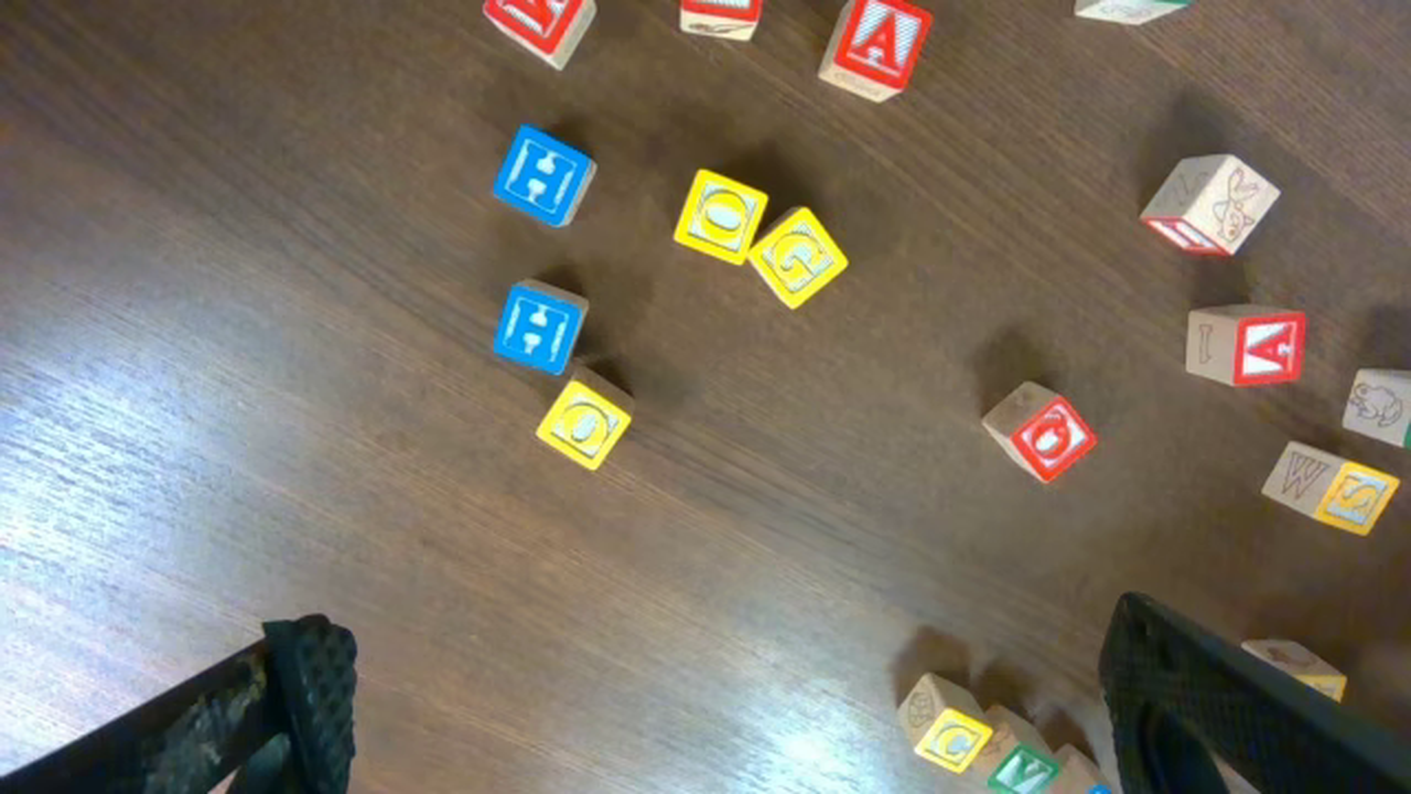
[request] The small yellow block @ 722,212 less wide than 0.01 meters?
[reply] no
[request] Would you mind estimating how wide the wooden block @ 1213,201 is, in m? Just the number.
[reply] 0.040
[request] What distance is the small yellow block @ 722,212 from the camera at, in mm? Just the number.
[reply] 287
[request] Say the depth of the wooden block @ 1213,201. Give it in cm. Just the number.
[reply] 29.4
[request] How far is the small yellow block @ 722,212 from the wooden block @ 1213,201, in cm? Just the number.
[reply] 20.4
